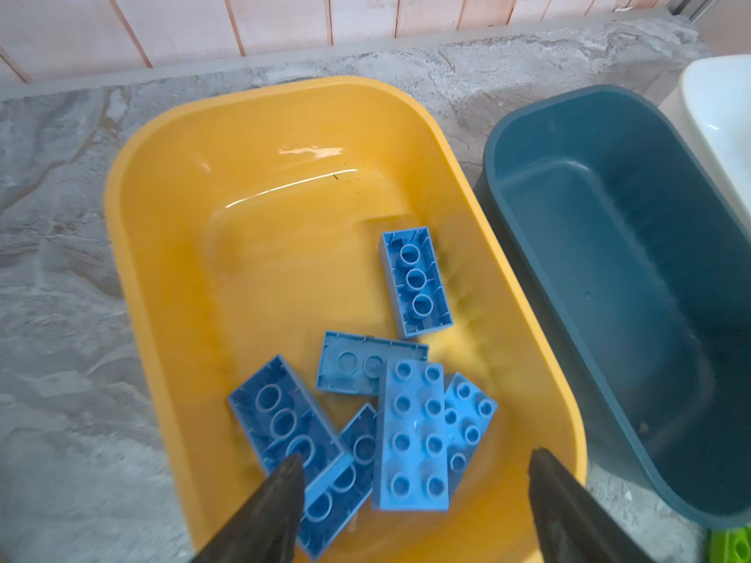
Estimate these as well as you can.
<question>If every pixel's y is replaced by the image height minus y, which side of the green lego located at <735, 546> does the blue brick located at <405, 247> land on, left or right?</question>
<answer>Left</answer>
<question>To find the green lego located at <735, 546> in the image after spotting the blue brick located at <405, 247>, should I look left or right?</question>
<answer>Right</answer>
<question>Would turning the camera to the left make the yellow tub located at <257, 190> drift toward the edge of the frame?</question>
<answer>No</answer>
